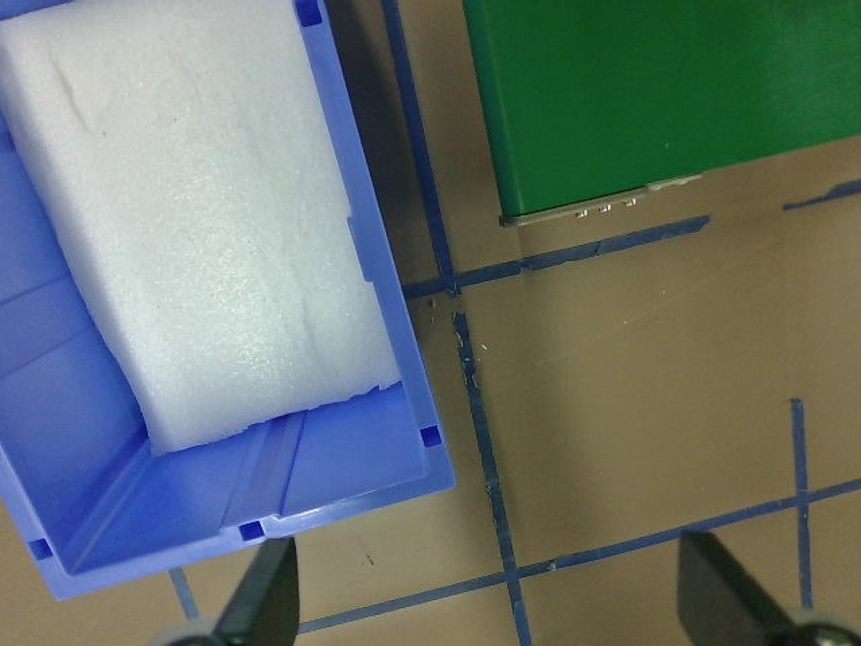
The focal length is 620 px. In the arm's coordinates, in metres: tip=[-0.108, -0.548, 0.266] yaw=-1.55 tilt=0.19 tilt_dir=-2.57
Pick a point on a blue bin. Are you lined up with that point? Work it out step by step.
Blue bin: at (105, 514)
Spot straight below the gripper: (413, 307)
Offset right in the image ≈ -0.173 m
Offset up in the image ≈ -0.086 m
Image right, in the arm's axes = (cos(yaw), sin(yaw)) = (cos(-1.55), sin(-1.55)) = (0.021, -1.000)
Image up, in the arm's axes = (-sin(yaw), cos(yaw)) = (1.000, 0.021)
Move = offset right × image right + offset up × image up = -0.173 × (0.021, -1.000) + (-0.086) × (1.000, 0.021) = (-0.090, 0.171) m
Target = tip + move = (-0.108, -0.548) + (-0.090, 0.171) = (-0.198, -0.377) m
Distance to move = √((-0.090)² + 0.171²) = 0.193 m
Lined up (within 0.02 m)? 0.193 ≥ 0.02, so no
